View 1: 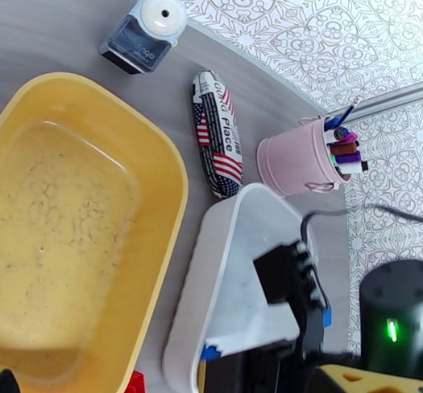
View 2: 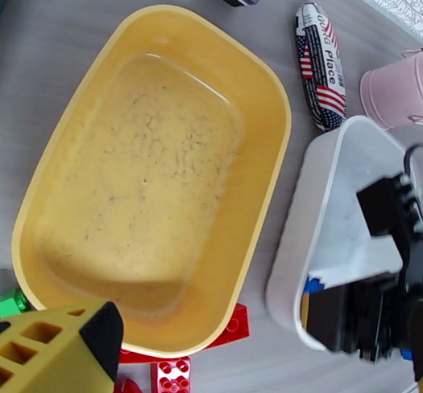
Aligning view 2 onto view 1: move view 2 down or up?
down
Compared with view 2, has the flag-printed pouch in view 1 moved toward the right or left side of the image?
left
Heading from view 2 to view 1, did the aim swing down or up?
up
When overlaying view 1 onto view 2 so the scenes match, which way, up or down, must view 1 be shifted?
up
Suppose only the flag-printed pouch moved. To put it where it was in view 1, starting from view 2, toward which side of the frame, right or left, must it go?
left
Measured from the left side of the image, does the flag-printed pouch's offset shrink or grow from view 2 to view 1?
shrink
